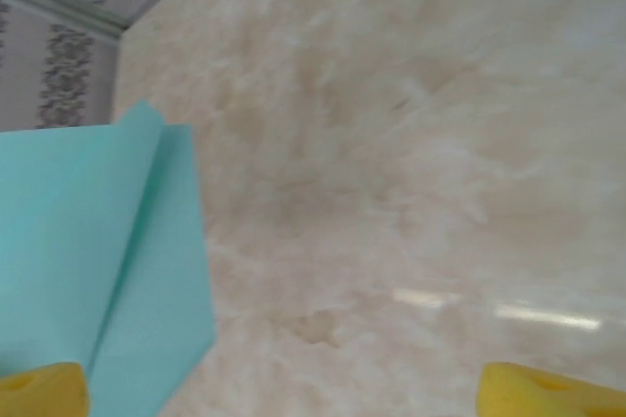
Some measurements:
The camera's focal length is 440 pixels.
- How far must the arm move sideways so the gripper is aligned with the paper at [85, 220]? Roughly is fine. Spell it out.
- seventy-four millimetres to the left
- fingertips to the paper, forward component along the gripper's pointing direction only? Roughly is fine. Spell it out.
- seventy-nine millimetres
